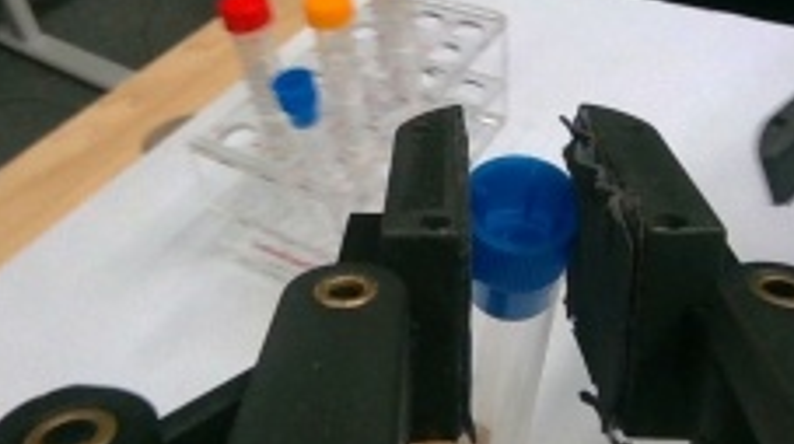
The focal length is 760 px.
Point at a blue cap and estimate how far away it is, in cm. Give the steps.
Position in the image: (522, 197)
Opposite edges: (522, 155), (522, 316)
Apparent span = 316 − 155 = 161 px
Physical span ≈ 2.0 cm
Distance = focal length × physical span ÷ apparent span = 760 × 2.0 ÷ 161 = 9.4 cm
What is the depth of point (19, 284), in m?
0.370
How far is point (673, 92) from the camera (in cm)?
45.6
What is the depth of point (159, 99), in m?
0.520
